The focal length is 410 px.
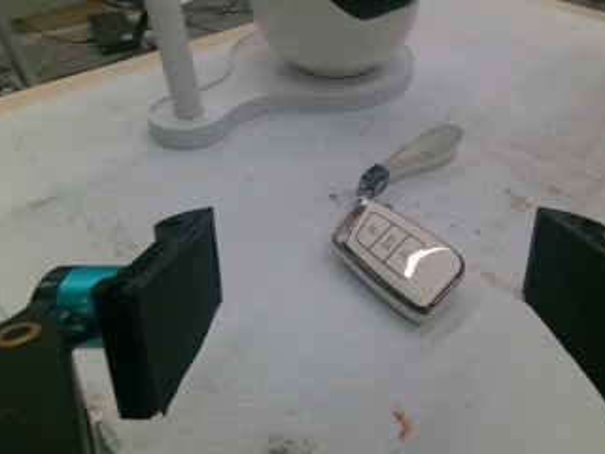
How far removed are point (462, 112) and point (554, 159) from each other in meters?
0.08

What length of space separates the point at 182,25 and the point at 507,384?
27.3 cm

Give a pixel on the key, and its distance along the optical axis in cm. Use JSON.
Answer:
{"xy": [397, 260], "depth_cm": 19.6}

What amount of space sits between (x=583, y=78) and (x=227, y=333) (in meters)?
0.40

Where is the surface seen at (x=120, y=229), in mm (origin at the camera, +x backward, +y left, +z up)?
(-242, 103, -2)

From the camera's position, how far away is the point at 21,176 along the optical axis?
279mm

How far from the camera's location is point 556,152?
28.6cm

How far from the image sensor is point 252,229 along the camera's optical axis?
23.9cm

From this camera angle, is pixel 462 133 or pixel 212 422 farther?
pixel 462 133

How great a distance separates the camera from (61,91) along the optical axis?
370 millimetres

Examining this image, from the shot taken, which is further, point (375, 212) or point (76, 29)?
point (76, 29)

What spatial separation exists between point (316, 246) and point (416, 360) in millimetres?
81

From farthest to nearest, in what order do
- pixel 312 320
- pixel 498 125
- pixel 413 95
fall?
pixel 413 95 → pixel 498 125 → pixel 312 320

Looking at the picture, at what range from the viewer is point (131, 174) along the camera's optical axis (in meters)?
0.28

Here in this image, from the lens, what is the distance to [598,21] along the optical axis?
0.48 meters

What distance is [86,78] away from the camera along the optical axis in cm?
38.4

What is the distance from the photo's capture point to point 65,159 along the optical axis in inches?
11.47

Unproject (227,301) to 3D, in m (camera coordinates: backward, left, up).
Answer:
(-0.205, 0.036, -0.037)
